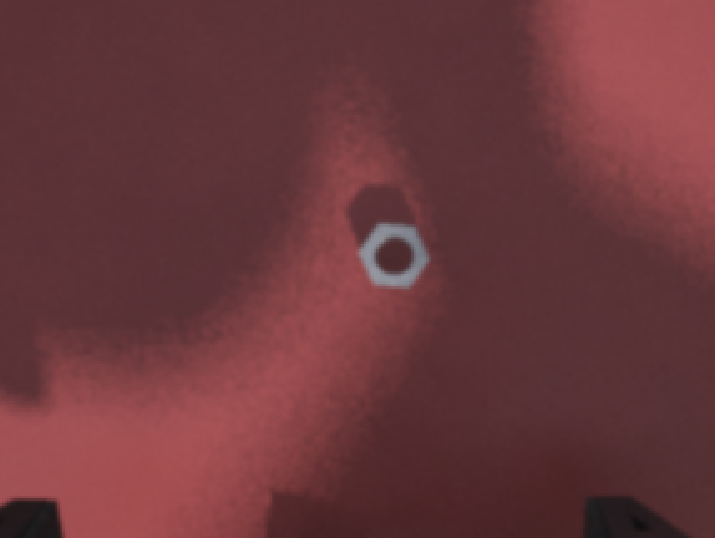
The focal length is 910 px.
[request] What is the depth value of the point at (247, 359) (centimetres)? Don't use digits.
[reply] Fifteen centimetres.
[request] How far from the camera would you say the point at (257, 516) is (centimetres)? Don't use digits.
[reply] Fifteen centimetres.
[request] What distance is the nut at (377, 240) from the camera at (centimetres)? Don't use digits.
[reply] Fourteen centimetres.
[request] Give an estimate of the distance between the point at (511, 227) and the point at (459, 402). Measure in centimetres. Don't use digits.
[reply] Three centimetres.
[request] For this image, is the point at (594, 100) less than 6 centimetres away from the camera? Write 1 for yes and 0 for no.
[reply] 0
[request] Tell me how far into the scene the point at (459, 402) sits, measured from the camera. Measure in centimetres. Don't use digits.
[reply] Fifteen centimetres.
